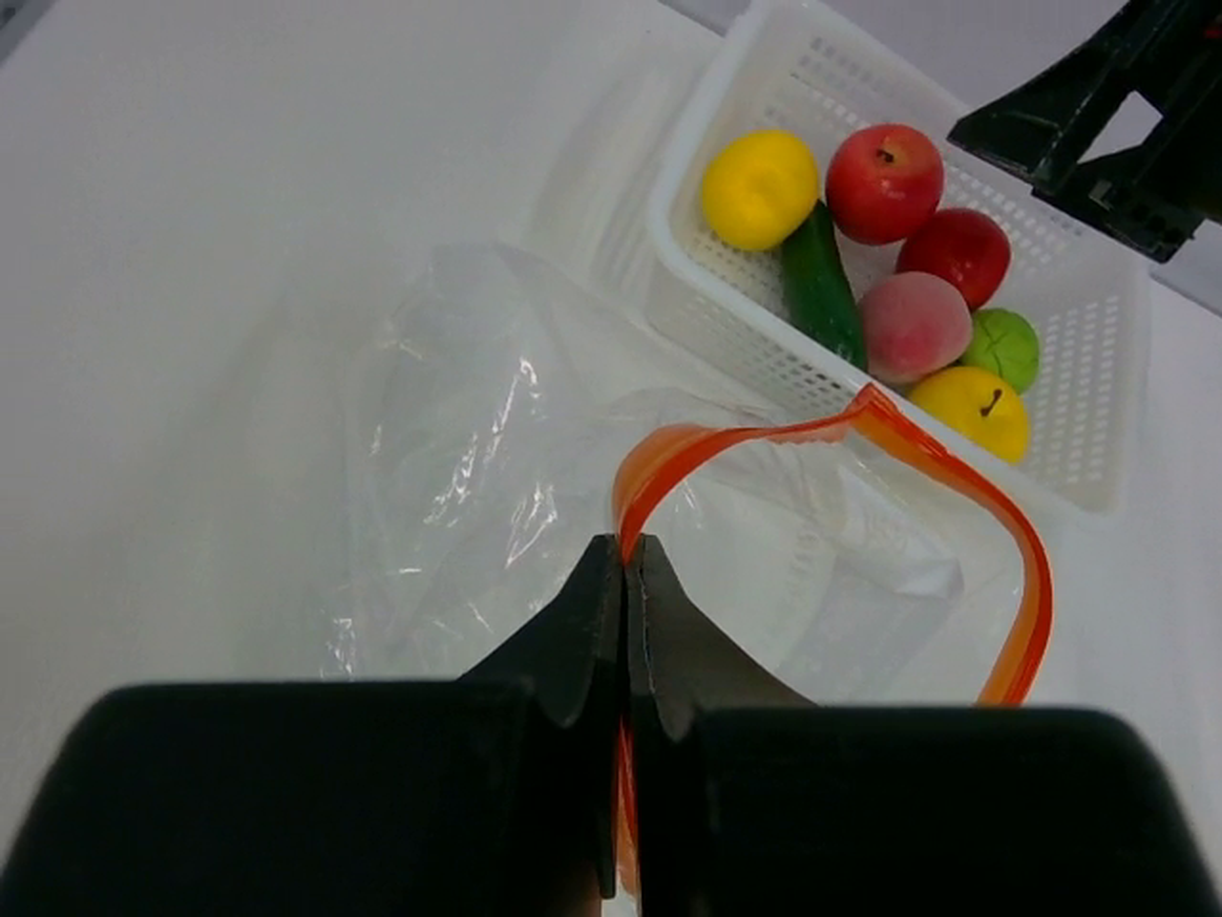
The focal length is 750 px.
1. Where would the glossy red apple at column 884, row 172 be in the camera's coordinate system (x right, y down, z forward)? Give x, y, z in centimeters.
17.5, -19.0, 49.2
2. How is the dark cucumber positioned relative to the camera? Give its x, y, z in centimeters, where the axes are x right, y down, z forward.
13.2, -10.1, 48.7
